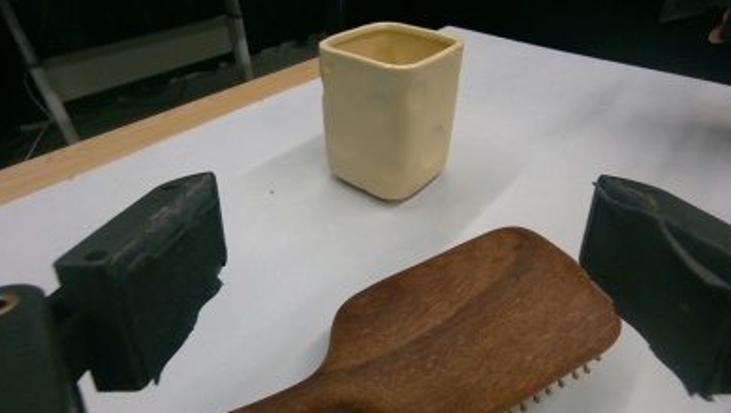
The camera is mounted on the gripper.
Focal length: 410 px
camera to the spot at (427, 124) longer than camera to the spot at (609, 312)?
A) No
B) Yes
B
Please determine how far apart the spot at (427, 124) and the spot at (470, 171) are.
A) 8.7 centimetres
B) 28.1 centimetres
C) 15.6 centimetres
A
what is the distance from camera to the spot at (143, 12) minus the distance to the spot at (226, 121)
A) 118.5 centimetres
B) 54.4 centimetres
A
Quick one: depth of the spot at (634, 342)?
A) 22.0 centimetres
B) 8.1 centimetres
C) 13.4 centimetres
A
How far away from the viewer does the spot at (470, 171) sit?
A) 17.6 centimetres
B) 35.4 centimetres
B
